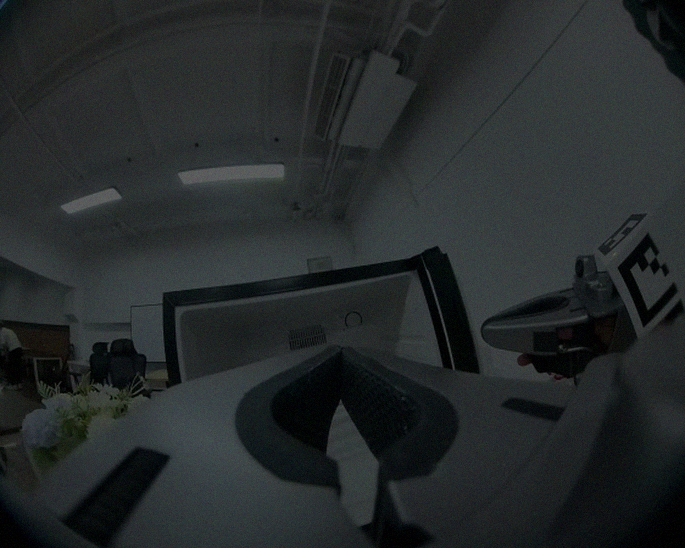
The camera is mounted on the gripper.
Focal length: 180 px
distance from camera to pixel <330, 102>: 1.3 m
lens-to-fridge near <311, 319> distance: 0.4 m
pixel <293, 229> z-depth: 3.2 m
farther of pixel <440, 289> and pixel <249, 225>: Pixel <249, 225>
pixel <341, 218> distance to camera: 3.6 m
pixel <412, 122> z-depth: 1.6 m
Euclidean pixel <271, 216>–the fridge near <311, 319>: 3.1 m
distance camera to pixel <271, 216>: 3.1 m
